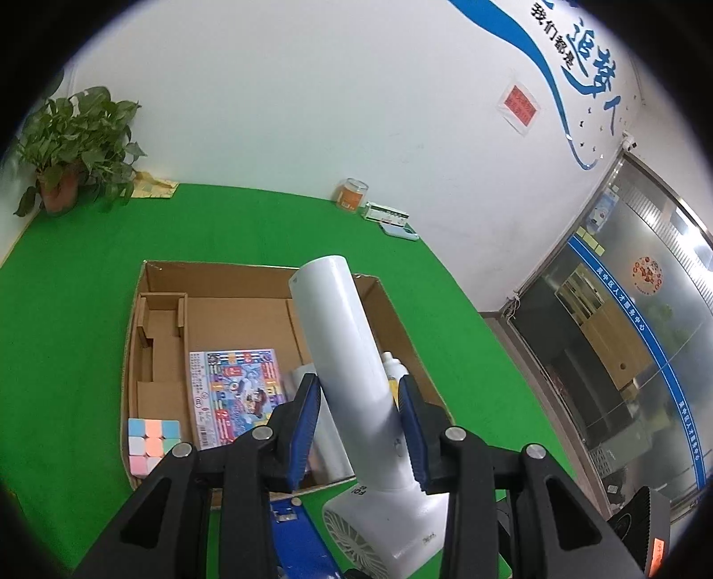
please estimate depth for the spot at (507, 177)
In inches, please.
41.9 inches.
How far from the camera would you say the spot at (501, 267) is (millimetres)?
1709 millimetres.
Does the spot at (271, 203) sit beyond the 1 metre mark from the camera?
Nope.
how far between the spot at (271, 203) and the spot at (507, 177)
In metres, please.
1.071 metres.
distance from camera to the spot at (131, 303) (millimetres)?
346 millimetres.
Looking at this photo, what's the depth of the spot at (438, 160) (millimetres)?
891 millimetres.
